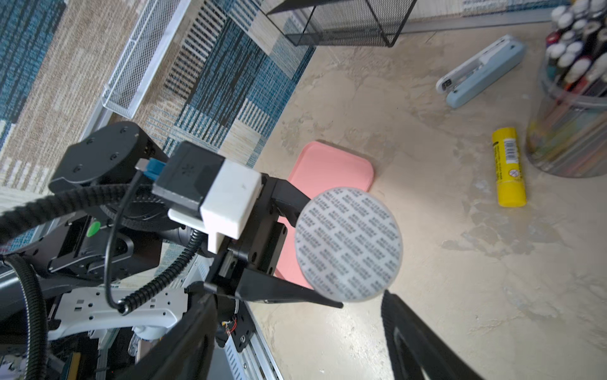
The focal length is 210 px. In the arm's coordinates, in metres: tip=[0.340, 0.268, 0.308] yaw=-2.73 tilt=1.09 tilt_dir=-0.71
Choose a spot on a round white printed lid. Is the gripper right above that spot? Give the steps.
Round white printed lid: at (348, 242)
Where the gripper would land: (435, 306)
Offset right in the picture ≈ 0.019 m, ignoring height (the point only appears left of the landing spot because of the viewpoint)
Offset up in the picture ≈ 0.029 m
Picture right, in the arm's axes = (cos(yaw), sin(yaw)) = (cos(-2.73), sin(-2.73)) = (-0.916, -0.400)
Picture up, in the arm's axes = (-sin(yaw), cos(yaw)) = (0.400, -0.916)
Move = offset right × picture right + offset up × picture up = 0.019 × (-0.916, -0.400) + 0.029 × (0.400, -0.916) = (-0.006, -0.034) m
Goal = tip + move = (0.340, 0.268) + (-0.006, -0.034) = (0.334, 0.234) m
Distance to move = √((-0.006)² + (-0.034)²) = 0.035 m
Lined up (within 0.02 m)? 0.035 ≥ 0.02, so no
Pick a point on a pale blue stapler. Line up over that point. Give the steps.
Pale blue stapler: at (481, 70)
Where the gripper would land: (435, 306)
Offset right in the picture ≈ 0.142 m
Offset up in the picture ≈ 0.299 m
Picture right, in the arm's axes = (cos(yaw), sin(yaw)) = (cos(-2.73), sin(-2.73)) = (-0.916, -0.400)
Picture up, in the arm's axes = (-sin(yaw), cos(yaw)) = (0.400, -0.916)
Move = offset right × picture right + offset up × picture up = 0.142 × (-0.916, -0.400) + 0.299 × (0.400, -0.916) = (-0.010, -0.331) m
Goal = tip + move = (0.340, 0.268) + (-0.010, -0.331) = (0.330, -0.063) m
Distance to move = √((-0.010)² + (-0.331)²) = 0.331 m
Lined up before moving (within 0.02 m)? 0.331 ≥ 0.02, so no
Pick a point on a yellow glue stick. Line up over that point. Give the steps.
Yellow glue stick: at (511, 184)
Where the gripper would land: (435, 306)
Offset right in the picture ≈ 0.121 m
Offset up in the picture ≈ 0.130 m
Picture right, in the arm's axes = (cos(yaw), sin(yaw)) = (cos(-2.73), sin(-2.73)) = (-0.916, -0.400)
Picture up, in the arm's axes = (-sin(yaw), cos(yaw)) = (0.400, -0.916)
Move = offset right × picture right + offset up × picture up = 0.121 × (-0.916, -0.400) + 0.130 × (0.400, -0.916) = (-0.059, -0.167) m
Goal = tip + move = (0.340, 0.268) + (-0.059, -0.167) = (0.281, 0.101) m
Distance to move = √((-0.059)² + (-0.167)²) = 0.177 m
Lined up before moving (within 0.02 m)? 0.177 ≥ 0.02, so no
